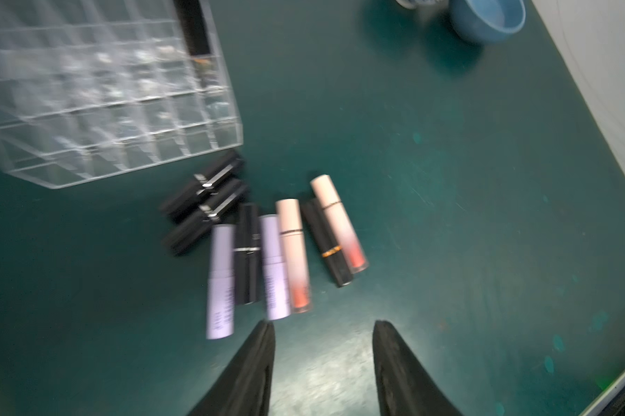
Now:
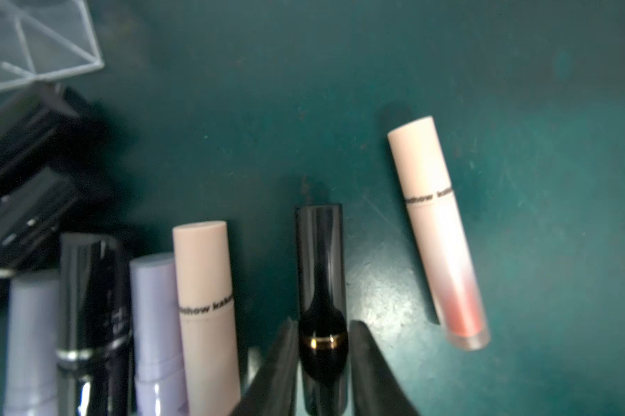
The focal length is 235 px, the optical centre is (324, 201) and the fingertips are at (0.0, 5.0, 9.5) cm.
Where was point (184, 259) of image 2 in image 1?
[284, 212]
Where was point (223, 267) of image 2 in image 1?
[298, 216]
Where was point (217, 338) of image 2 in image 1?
[299, 244]
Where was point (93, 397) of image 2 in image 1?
[251, 270]
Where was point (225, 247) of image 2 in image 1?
[298, 208]
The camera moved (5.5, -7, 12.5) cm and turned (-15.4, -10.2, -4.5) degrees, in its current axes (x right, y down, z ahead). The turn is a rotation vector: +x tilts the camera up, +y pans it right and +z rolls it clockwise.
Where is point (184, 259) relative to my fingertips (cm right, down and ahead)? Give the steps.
Same point in image 1: (284, 212)
Lens distortion: small
Corrected for the turn = (284, 212) rotated by (15.4, 10.2, 4.5) degrees = (328, 147)
Shift in x = 328 − 184 = 144 px
Pixels from centre = 328 − 324 = 4 px
Depth = (focal length × move right − pixels from centre × move ahead) / shift = (235 × 5.5 − 4 × 12.5) / 144 = (1292.5 − 50) / 144 = 1242.5 / 144 = 8.6 cm
Right of the camera = (x − centre x) × depth / focal length = (184 − 324) × 8.6 / 235 = -5.1 cm
Down from the camera = (y − centre y) × depth / focal length = (259 − 201) × 8.6 / 235 = 2.1 cm
From the fingertips = (right, down, depth) − fingertips = (-5.1, 2.1, 8.6) − (0.0, 5.0, 9.5) = (-5.1, -2.9, -0.9) cm
Between the fingers? no
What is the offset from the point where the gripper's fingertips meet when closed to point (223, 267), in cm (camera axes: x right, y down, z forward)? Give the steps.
Same point in image 1: (298, 216)
Lens distortion: small
Corrected for the turn = (298, 216) rotated by (15.4, 10.2, 4.5) degrees = (341, 152)
Shift in x = 341 − 223 = 118 px
Pixels from centre = 341 − 324 = 17 px
Depth = (focal length × move right − pixels from centre × move ahead) / shift = (235 × 5.5 − 17 × 12.5) / 118 = (1292.5 − 212.5) / 118 = 1080 / 118 = 9.2 cm
Right of the camera ≈ -4.0 cm
Down from the camera ≈ 2.4 cm
From the fingertips = (right, down, depth) − fingertips = (-4.0, 2.4, 9.2) − (0.0, 5.0, 9.5) = (-4.0, -2.6, -0.3) cm
Between the fingers? no
